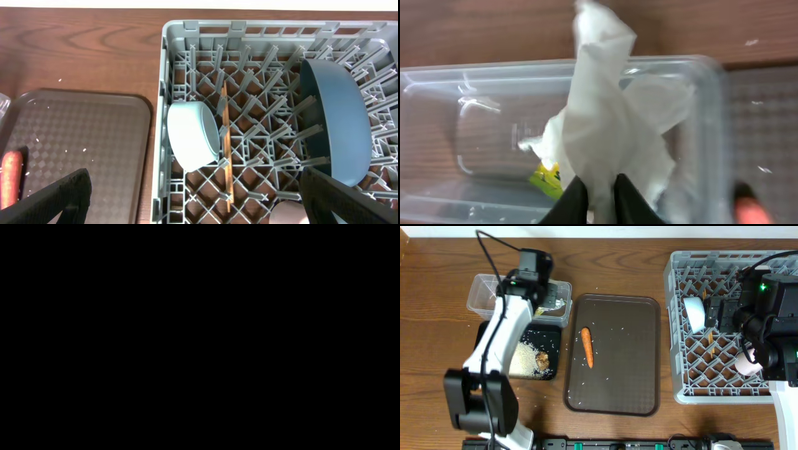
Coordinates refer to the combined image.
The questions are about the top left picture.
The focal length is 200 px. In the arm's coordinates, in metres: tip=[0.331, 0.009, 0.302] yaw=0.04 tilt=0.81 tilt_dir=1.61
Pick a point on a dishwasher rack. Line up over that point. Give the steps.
Dishwasher rack: at (186, 37)
Going straight down, the gripper lands at: (197, 190)
Offset right in the picture ~ -0.026 m
Offset up in the picture ~ 0.302 m
Picture right, in the arm's axes = (cos(yaw), sin(yaw)) = (cos(0.04), sin(0.04)) = (0.999, 0.040)
Picture up, in the arm's axes = (-sin(yaw), cos(yaw)) = (-0.040, 0.999)
Move = offset right * picture right + offset up * picture up = -0.026 * (0.999, 0.040) + 0.302 * (-0.040, 0.999) = (-0.038, 0.301) m
New position = tip + move = (0.331, 0.009) + (-0.038, 0.301) = (0.293, 0.310) m
Length of the move = sqrt((-0.038)**2 + 0.301**2) = 0.303 m
Lined up to begin with (within 0.02 m)? 0.303 >= 0.02, so no
